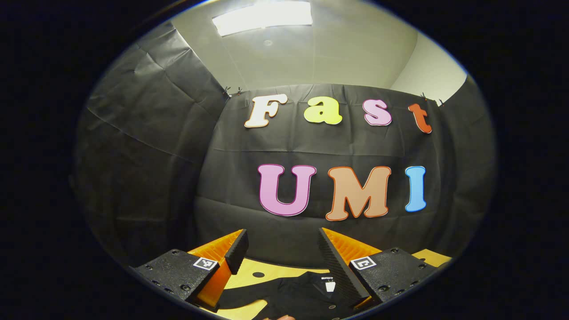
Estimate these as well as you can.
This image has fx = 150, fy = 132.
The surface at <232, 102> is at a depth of 102.0 cm.
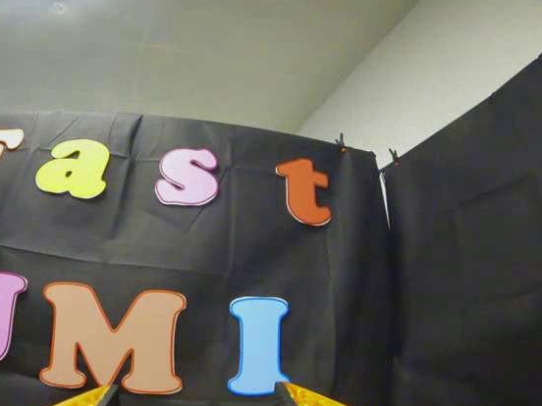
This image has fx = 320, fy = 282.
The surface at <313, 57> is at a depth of 209.8 cm.
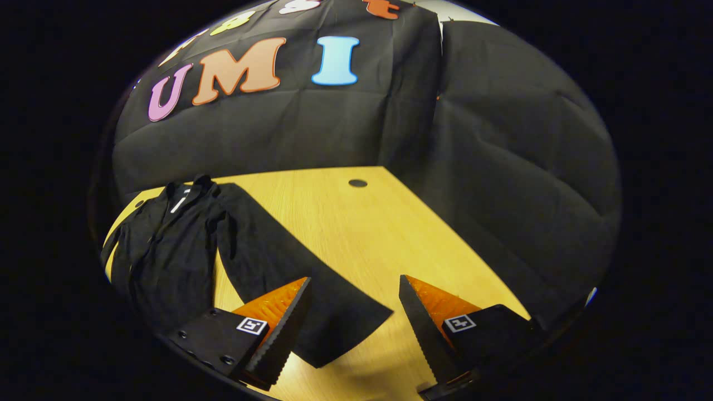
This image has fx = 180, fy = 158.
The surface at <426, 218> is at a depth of 35.9 cm.
